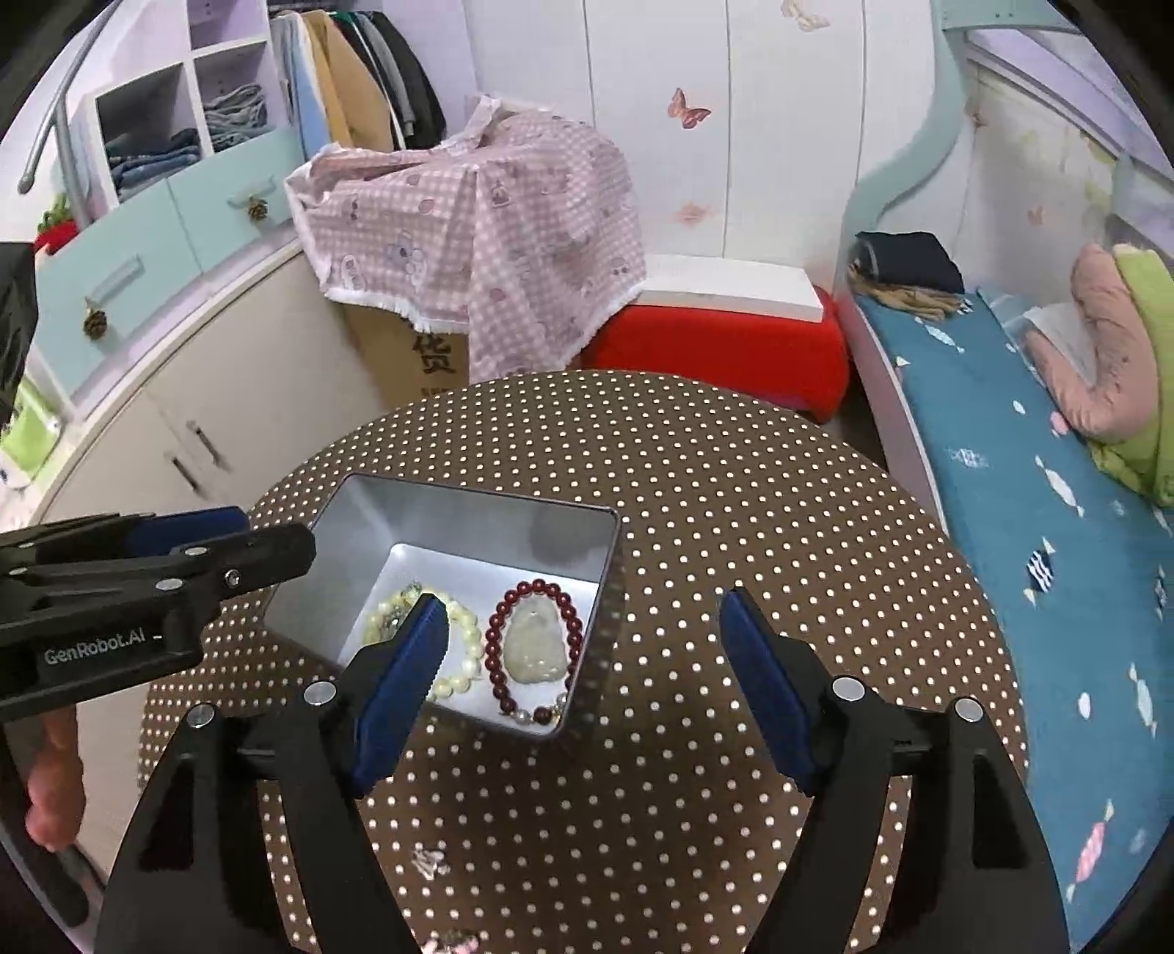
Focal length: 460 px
How wide must the gripper open to fit around the white carved pendant? Reply in plain English. -> The real-world width of the white carved pendant is close to 3.0 cm.
How far away from the viewer does the blue cover sit? Reply in plain English. -> Along the camera's viewing axis, the blue cover is 73.0 cm out.
Can you measure the white carved pendant near (532, 641) to the blue cover near (963, 392)? Reply in plain English. -> The direct distance between the white carved pendant near (532, 641) and the blue cover near (963, 392) works out to 106.7 cm.
